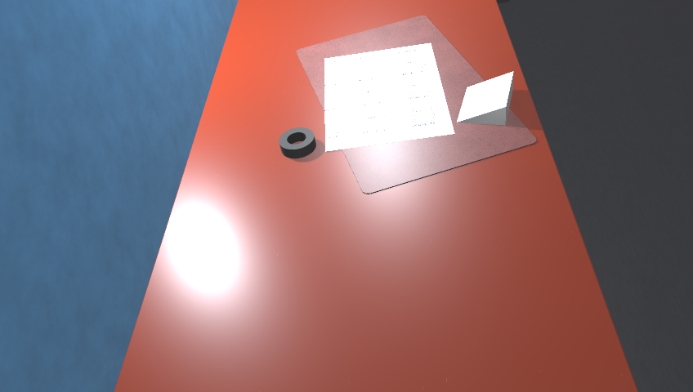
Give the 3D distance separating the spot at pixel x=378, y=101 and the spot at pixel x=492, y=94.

19.6 cm

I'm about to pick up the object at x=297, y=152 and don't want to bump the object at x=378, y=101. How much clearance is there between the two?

1.5 cm

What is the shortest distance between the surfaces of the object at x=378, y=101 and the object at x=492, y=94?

0.8 cm

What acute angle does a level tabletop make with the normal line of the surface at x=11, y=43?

0°

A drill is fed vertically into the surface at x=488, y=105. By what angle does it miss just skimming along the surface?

65°

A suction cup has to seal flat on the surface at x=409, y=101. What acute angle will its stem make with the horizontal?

90°

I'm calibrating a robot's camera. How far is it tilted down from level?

42°

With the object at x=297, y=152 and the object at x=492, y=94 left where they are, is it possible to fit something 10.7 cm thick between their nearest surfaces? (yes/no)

Yes

